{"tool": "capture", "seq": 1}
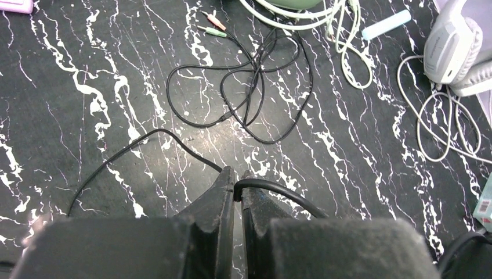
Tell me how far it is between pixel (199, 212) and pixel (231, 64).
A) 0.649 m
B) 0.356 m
B
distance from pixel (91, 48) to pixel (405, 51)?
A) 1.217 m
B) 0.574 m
B
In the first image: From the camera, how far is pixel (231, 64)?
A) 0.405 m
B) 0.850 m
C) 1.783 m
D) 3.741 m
A
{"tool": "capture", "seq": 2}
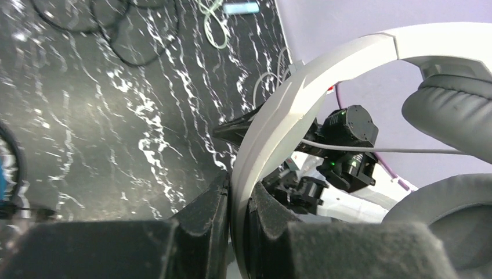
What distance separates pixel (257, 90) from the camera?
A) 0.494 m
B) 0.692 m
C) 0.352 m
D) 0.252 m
B
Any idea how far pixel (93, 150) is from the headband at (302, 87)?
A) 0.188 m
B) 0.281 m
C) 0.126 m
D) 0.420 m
D
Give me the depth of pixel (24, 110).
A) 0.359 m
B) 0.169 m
A
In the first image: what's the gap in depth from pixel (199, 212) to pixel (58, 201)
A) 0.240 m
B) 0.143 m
A
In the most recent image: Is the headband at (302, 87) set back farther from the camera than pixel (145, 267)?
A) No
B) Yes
B
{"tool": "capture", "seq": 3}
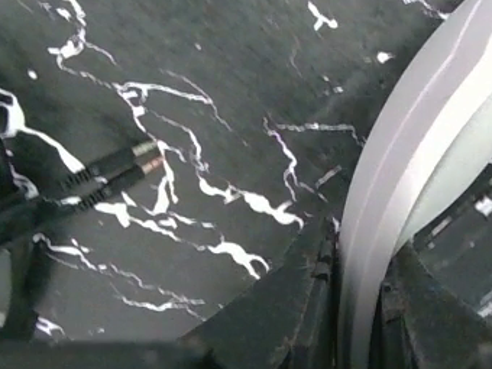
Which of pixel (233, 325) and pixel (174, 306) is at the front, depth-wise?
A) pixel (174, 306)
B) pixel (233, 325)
B
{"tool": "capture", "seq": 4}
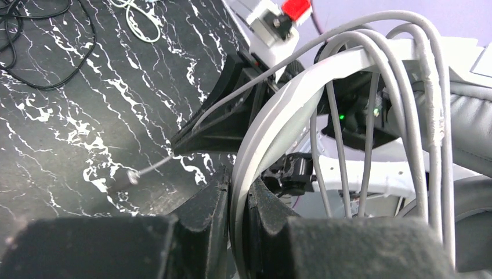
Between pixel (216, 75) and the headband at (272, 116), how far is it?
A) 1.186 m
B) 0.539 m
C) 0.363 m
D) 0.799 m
B
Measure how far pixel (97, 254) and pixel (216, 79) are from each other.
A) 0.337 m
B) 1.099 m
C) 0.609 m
C
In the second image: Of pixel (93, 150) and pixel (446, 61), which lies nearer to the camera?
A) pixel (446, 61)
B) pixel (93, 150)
A
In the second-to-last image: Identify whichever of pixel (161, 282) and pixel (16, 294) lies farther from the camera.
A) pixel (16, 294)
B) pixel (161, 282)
B
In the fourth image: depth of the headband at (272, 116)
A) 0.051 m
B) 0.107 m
B
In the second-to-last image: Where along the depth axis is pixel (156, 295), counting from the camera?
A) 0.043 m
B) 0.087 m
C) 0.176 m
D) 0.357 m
D
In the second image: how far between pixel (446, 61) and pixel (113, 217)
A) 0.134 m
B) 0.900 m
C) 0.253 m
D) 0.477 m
D
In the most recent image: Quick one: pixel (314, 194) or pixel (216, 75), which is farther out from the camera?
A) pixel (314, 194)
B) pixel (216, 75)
A
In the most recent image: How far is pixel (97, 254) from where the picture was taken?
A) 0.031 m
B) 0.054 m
A
